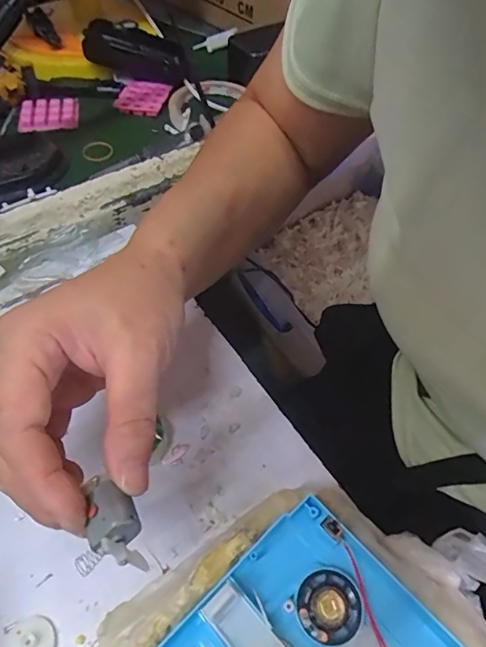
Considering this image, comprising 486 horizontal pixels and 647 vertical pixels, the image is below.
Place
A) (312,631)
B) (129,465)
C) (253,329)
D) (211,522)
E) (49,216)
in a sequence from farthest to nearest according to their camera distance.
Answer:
(253,329), (49,216), (211,522), (312,631), (129,465)

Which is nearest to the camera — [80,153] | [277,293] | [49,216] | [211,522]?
[211,522]

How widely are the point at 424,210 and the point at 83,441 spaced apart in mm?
227

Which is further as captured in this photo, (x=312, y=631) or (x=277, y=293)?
(x=277, y=293)

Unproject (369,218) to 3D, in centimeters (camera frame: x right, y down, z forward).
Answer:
(29.5, -24.5, 111.1)

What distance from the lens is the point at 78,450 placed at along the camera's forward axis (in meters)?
0.285

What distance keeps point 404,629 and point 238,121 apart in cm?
32.7

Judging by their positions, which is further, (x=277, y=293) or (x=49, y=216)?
(x=277, y=293)

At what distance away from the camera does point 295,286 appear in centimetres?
98.7

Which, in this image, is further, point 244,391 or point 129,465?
point 244,391

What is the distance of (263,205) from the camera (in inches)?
12.92

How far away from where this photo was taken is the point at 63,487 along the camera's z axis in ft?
0.583

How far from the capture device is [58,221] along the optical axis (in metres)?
0.386

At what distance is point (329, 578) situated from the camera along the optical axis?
0.729ft

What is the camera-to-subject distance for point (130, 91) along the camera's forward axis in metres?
0.513

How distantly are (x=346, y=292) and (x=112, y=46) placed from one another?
2.182 ft

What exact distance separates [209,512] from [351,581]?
0.286 ft

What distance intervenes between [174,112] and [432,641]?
49.9 cm

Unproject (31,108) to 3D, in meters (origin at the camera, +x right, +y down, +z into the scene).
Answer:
(-0.223, -0.226, 0.491)

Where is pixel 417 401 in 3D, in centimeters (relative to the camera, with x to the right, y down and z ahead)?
(12.8, 5.7, 35.2)

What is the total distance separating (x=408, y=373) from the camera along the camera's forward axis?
0.360 metres

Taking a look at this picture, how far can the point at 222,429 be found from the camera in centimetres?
30.3

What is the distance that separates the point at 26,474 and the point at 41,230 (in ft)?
0.846
